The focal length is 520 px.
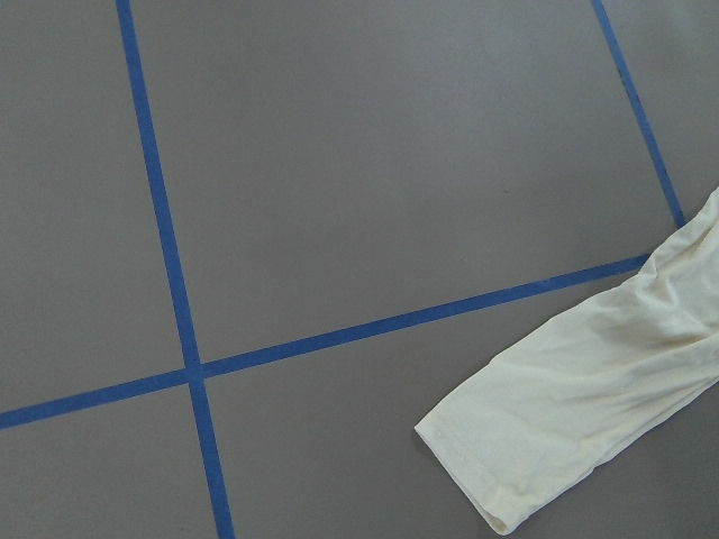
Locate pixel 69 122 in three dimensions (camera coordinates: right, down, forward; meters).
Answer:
(-0.208, -0.107, 0.373)

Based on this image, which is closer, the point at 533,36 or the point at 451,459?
the point at 451,459

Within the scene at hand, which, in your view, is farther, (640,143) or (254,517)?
(640,143)

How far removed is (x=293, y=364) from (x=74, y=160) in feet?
0.69

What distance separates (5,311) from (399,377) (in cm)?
26.5

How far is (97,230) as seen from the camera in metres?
0.36

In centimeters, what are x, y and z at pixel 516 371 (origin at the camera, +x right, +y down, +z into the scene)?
(11.3, 7.1, 37.7)

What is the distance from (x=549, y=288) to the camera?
0.40 metres

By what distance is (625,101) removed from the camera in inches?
17.73

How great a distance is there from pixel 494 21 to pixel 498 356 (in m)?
0.28

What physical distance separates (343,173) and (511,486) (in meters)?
0.25

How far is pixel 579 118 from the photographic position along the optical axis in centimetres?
43.9

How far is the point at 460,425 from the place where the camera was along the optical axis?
1.191ft

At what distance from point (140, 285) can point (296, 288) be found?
105 millimetres

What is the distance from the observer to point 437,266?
1.283ft

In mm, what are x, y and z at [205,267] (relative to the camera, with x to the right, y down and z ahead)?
(-108, -3, 365)

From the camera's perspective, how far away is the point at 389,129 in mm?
410

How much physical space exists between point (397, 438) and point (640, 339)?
7.89 inches

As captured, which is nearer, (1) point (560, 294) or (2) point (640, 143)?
(1) point (560, 294)

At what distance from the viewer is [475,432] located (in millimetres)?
363

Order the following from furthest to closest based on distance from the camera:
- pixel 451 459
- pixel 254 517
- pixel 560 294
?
pixel 560 294, pixel 451 459, pixel 254 517

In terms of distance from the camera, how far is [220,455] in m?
0.34

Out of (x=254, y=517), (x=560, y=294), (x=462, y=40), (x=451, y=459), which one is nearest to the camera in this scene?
(x=254, y=517)
